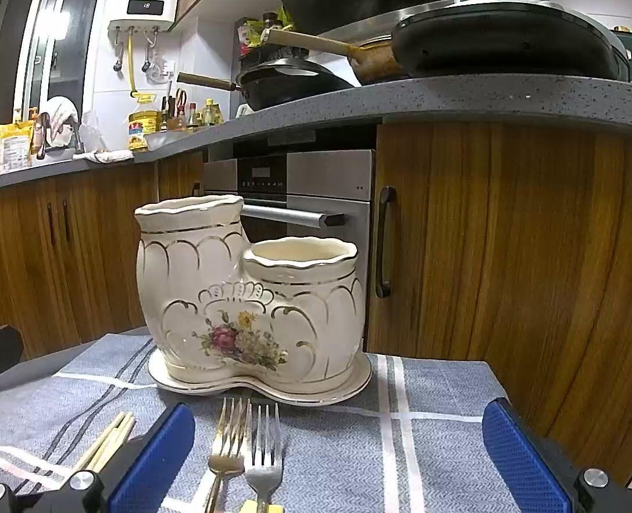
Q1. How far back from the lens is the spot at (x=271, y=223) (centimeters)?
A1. 68.9 cm

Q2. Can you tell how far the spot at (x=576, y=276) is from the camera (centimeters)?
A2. 29.0 cm

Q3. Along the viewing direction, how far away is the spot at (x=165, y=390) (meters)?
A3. 0.271 m

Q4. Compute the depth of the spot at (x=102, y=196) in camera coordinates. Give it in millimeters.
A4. 1138 mm

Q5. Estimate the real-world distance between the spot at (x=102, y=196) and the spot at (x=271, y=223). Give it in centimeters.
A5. 84.6 cm

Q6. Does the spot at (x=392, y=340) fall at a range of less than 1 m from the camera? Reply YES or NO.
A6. YES

